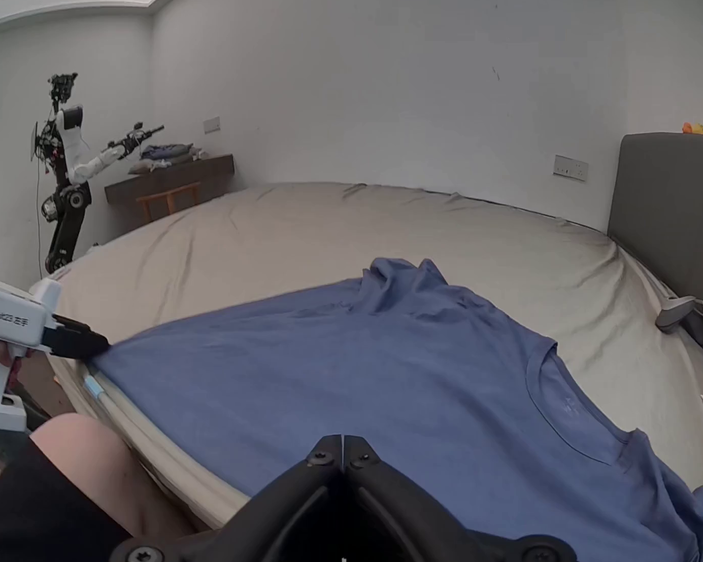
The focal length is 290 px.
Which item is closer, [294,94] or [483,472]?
[483,472]

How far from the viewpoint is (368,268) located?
0.569m

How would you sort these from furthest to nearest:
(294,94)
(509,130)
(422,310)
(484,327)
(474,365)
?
1. (294,94)
2. (509,130)
3. (422,310)
4. (484,327)
5. (474,365)

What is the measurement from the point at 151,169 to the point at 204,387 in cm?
174.8

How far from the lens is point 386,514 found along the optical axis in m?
0.057

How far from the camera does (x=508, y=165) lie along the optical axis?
3.890ft

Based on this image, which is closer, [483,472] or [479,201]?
[483,472]

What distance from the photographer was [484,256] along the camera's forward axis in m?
0.637

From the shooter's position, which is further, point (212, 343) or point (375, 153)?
point (375, 153)

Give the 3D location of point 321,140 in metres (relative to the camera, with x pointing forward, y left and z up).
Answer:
(1.512, 0.162, 0.796)

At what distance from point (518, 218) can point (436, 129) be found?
595 millimetres

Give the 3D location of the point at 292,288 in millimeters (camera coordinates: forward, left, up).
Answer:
(497, 103, -13)

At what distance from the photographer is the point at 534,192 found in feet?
3.876

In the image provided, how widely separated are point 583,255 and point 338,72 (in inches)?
55.56

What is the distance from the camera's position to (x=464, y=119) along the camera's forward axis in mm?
1184

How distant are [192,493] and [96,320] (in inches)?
17.71

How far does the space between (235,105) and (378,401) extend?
2017mm

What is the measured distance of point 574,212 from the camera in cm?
111.9

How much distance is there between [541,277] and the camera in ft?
1.785

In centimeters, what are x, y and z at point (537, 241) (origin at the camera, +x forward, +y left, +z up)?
(77.3, -57.2, 13.8)

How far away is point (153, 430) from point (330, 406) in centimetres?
19.3

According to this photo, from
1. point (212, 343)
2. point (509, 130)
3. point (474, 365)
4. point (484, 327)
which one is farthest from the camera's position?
point (509, 130)

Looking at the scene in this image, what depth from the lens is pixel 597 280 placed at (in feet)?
1.790
